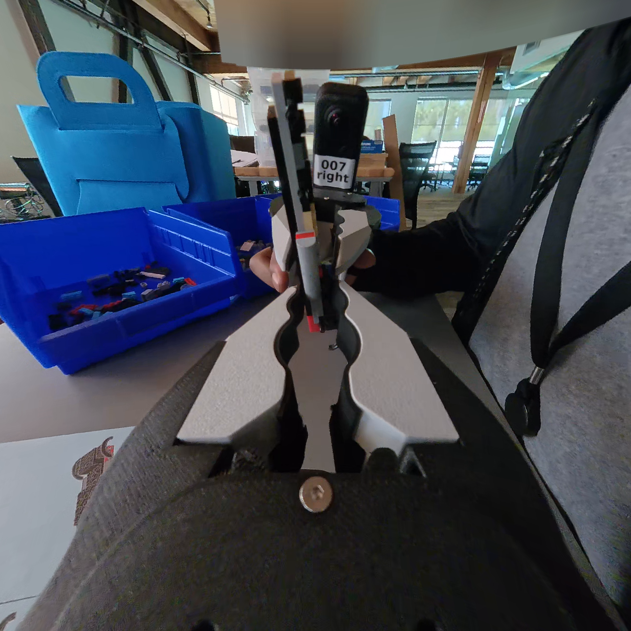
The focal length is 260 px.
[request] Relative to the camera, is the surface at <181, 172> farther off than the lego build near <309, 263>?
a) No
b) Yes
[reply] b
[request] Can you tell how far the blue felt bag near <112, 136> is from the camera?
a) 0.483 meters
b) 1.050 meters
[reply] a
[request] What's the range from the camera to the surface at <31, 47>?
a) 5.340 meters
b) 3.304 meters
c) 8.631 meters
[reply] b
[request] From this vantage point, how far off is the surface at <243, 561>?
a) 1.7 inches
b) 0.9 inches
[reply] a
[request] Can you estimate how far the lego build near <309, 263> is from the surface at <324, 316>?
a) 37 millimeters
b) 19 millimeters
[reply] a
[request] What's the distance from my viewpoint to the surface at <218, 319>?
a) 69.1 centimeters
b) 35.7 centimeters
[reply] b
